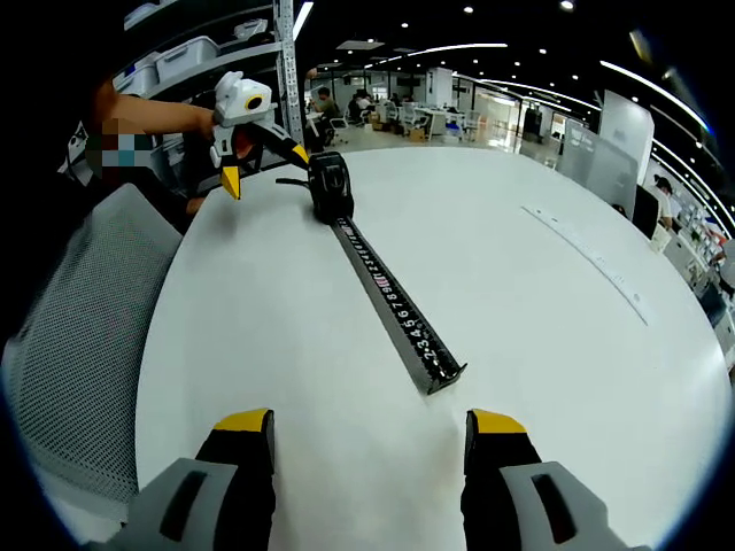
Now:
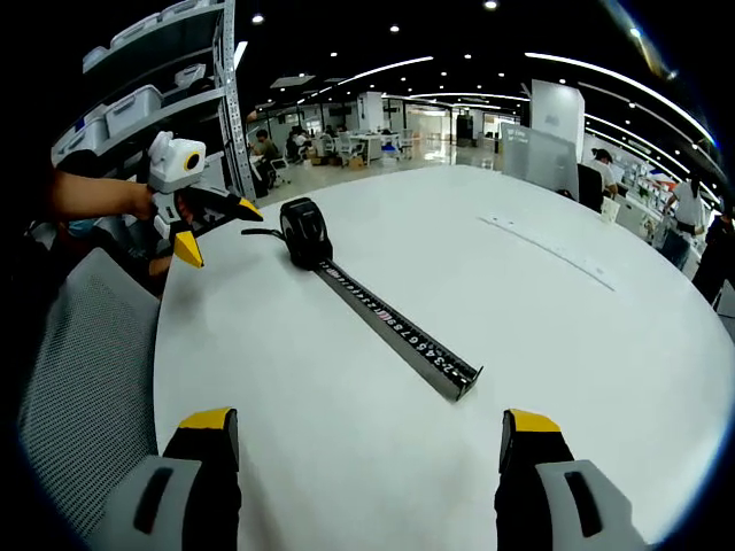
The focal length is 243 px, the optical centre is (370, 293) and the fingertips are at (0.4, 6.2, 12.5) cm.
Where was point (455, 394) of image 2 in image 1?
[427, 386]
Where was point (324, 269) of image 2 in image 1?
[340, 225]
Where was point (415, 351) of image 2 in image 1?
[399, 327]
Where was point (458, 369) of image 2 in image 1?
[439, 360]
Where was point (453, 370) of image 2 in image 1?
[434, 358]
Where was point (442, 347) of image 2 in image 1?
[431, 329]
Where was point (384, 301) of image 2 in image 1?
[386, 267]
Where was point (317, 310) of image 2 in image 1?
[323, 265]
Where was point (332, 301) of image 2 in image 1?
[339, 258]
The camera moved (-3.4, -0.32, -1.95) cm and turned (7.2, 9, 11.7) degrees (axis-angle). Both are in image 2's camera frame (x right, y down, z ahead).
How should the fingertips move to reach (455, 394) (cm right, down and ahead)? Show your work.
In image 1: (427, 386)
Lens distortion: too large to triangulate
Depth ≈ 16.1 cm
Right of the camera ≈ 6.3 cm
Down from the camera ≈ 7.5 cm
From the fingertips = (right, down, depth) − fingertips = (6.3, 7.5, 16.1) − (0.4, 6.2, 12.5) = (5.9, 1.3, 3.6) cm
Between the fingers? no
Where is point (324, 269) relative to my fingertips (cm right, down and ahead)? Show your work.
In image 1: (340, 225)
Lens distortion: small
Corrected for the turn = (340, 225) rotated by (-7.2, -9, -11.7) degrees = (291, 266)
Disparity in x = 291 − 324 = -33 px
Pixels from centre = 291 − 370 = -79 px
Depth = (focal length × move right − pixels from centre × move ahead) ÷ disparity = (243 × (-3.4) − (-79) × (-1.95)) ÷ (-33) = (-826.2 − 154.05) ÷ (-33) = -980.25 ÷ (-33) = 29.7 cm
Right of the camera = (x − centre x) × depth ÷ focal length = (324 − 370) × 29.7 ÷ 243 = -5.6 cm
Down from the camera = (y − centre y) × depth ÷ focal length = (269 − 293) × 29.7 ÷ 243 = -2.9 cm
From the fingertips = (right, down, depth) − fingertips = (-5.6, -2.9, 29.7) − (0.4, 6.2, 12.5) = (-6.0, -9.1, 17.2) cm
Between the fingers? no
